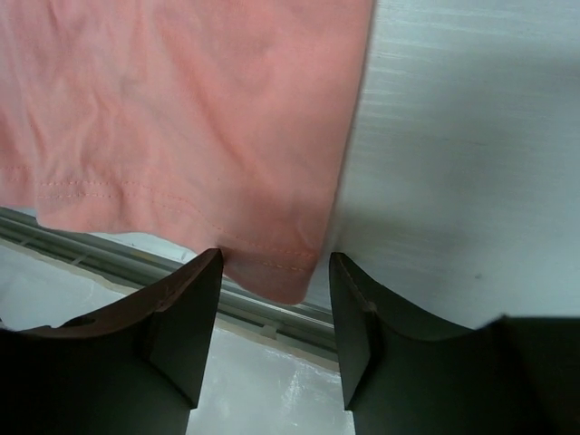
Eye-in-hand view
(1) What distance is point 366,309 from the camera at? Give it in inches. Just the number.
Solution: 3.5
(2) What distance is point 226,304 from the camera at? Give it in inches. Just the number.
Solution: 8.0
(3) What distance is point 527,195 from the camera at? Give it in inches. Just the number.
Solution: 4.2
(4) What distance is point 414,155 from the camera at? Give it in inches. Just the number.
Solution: 4.5
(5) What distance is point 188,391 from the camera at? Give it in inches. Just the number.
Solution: 4.2
